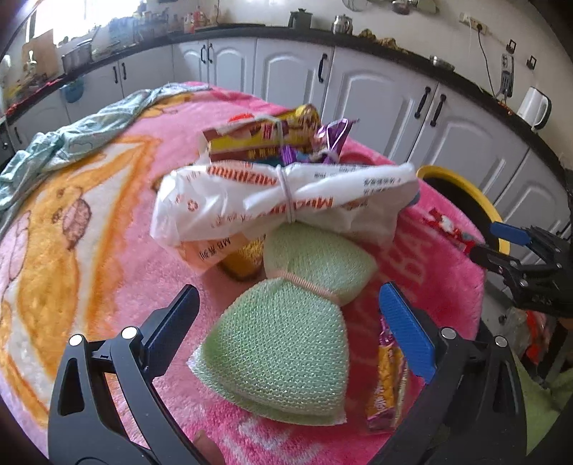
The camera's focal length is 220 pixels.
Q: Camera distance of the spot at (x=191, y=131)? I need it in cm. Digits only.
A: 28.8
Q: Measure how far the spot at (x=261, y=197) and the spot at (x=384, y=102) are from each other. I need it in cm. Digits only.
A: 75.8
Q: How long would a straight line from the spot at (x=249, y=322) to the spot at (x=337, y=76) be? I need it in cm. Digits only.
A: 86.8
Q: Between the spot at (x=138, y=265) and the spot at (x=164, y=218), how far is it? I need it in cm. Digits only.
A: 7.1
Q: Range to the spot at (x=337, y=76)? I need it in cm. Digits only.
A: 67.4
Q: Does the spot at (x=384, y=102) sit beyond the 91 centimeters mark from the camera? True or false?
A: false
